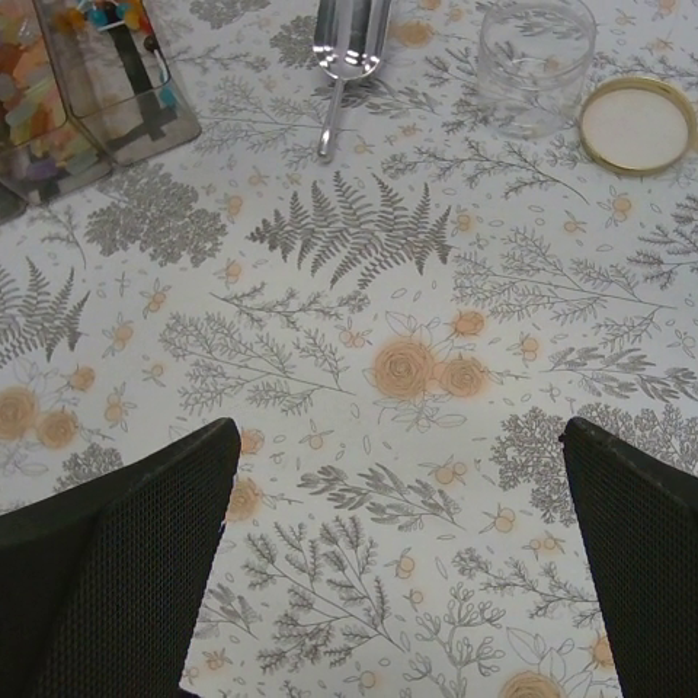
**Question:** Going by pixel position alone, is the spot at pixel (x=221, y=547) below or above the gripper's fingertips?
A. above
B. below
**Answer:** B

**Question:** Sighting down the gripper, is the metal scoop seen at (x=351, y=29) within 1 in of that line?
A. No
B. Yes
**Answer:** A

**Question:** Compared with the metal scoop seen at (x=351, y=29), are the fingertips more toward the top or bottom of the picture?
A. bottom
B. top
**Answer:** A

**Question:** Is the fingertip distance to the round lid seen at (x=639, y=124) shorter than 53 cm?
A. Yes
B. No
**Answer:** A

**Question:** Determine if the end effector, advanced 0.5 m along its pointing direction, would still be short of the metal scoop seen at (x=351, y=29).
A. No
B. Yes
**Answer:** A

